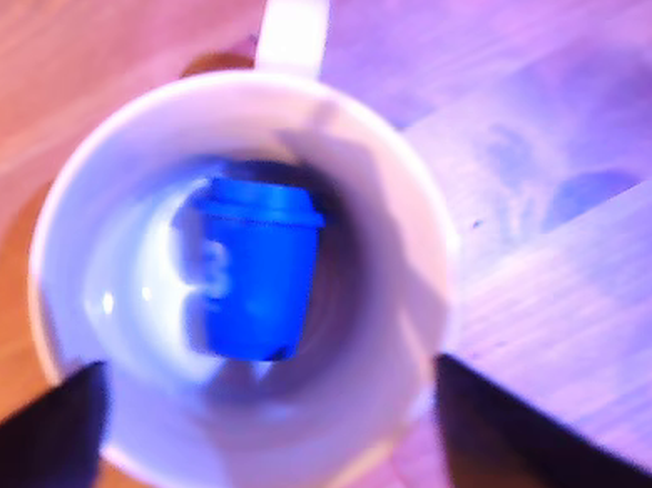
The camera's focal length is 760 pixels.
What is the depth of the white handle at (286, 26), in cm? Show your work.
True span ≈ 1.4 cm
Edge pixels: (262, 23), (325, 33)
Span in pixels = √((325 - 262)² + (33 - 23)²) = 64 px
Depth = focal length · true span / span in pixels = 760 · 1.4 / 64 = 16.6 cm
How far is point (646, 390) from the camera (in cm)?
22.0
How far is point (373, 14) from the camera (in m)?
0.226
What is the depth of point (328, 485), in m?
0.141
